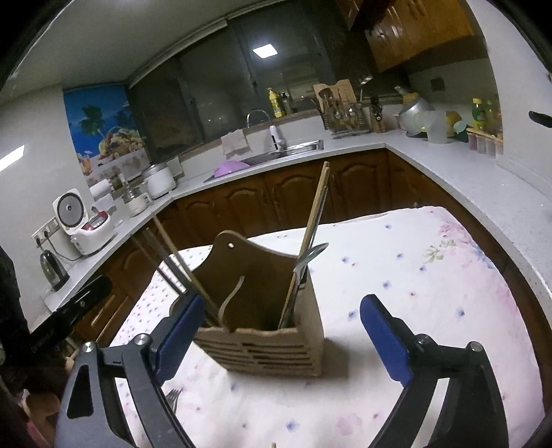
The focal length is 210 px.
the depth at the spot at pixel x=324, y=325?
28.4 cm
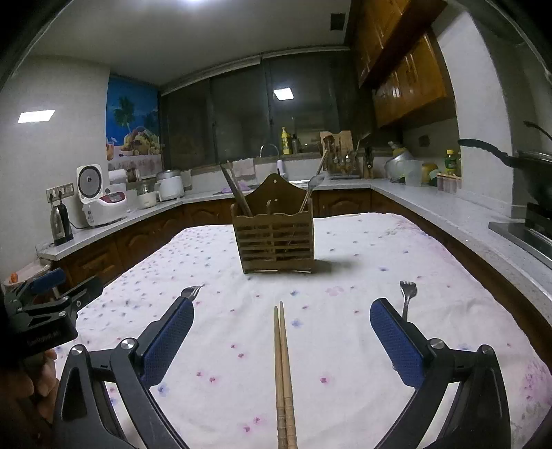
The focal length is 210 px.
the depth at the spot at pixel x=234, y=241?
60.3 cm
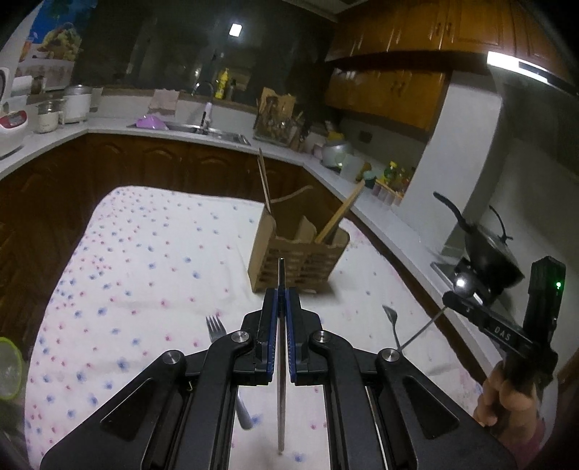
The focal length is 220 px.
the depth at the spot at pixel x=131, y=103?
123.7 cm
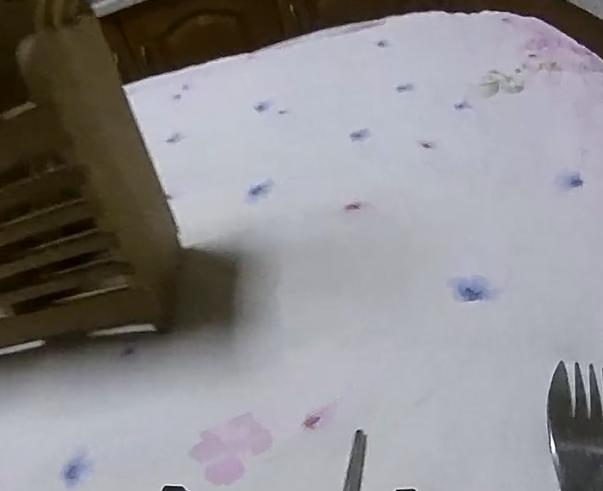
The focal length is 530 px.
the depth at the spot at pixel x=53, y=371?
22.3 cm
